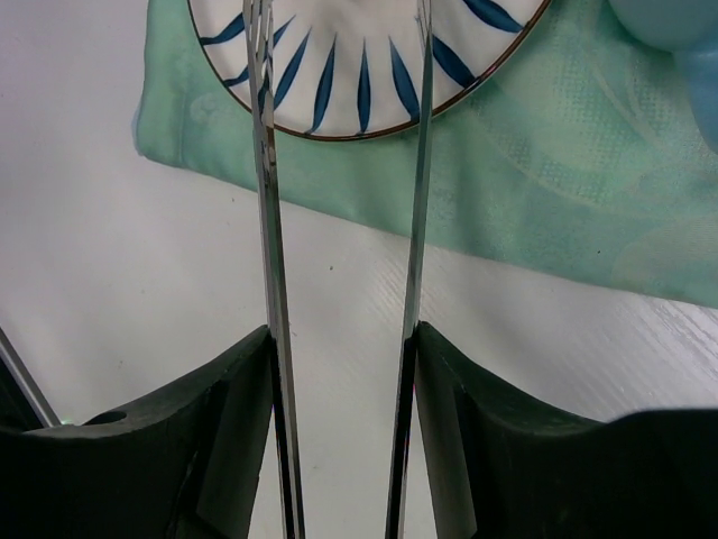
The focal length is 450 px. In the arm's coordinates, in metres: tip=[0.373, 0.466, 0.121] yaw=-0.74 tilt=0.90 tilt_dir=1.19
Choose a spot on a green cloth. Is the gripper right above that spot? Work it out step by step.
Green cloth: at (574, 171)
Spot straight below the gripper: (418, 302)
Error right in the picture ≈ 0.071 m
Error up in the picture ≈ 0.059 m
Picture right, in the arm's axes = (cos(yaw), sin(yaw)) = (cos(-0.74), sin(-0.74)) = (0.738, -0.674)
Picture up, in the arm's axes = (-sin(yaw), cos(yaw)) = (0.674, 0.738)
Move = error right × picture right + error up × picture up = 0.071 × (0.738, -0.674) + 0.059 × (0.674, 0.738) = (0.092, -0.004) m
Target = tip + move = (0.373, 0.466) + (0.092, -0.004) = (0.465, 0.462) m
Distance to move = √(0.092² + (-0.004)²) = 0.092 m
Lined up (within 0.02 m)? 0.092 ≥ 0.02, so no
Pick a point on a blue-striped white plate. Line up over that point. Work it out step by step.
Blue-striped white plate: at (348, 55)
Spot straight below the gripper: (418, 302)
Error right in the picture ≈ -0.028 m
Error up in the picture ≈ 0.122 m
Picture right, in the arm's axes = (cos(yaw), sin(yaw)) = (cos(-0.74), sin(-0.74)) = (0.738, -0.674)
Picture up, in the arm's axes = (-sin(yaw), cos(yaw)) = (0.674, 0.738)
Move = error right × picture right + error up × picture up = -0.028 × (0.738, -0.674) + 0.122 × (0.674, 0.738) = (0.062, 0.109) m
Target = tip + move = (0.373, 0.466) + (0.062, 0.109) = (0.435, 0.575) m
Distance to move = √(0.062² + 0.109²) = 0.125 m
Lined up before the move (within 0.02 m)? 0.125 ≥ 0.02, so no
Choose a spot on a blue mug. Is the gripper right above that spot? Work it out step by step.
Blue mug: at (679, 27)
Spot straight below the gripper: (418, 302)
Error right in the picture ≈ 0.102 m
Error up in the picture ≈ 0.101 m
Picture right, in the arm's axes = (cos(yaw), sin(yaw)) = (cos(-0.74), sin(-0.74)) = (0.738, -0.674)
Picture up, in the arm's axes = (-sin(yaw), cos(yaw)) = (0.674, 0.738)
Move = error right × picture right + error up × picture up = 0.102 × (0.738, -0.674) + 0.101 × (0.674, 0.738) = (0.143, 0.006) m
Target = tip + move = (0.373, 0.466) + (0.143, 0.006) = (0.516, 0.472) m
Distance to move = √(0.143² + 0.006²) = 0.143 m
Lined up (within 0.02 m)? 0.143 ≥ 0.02, so no
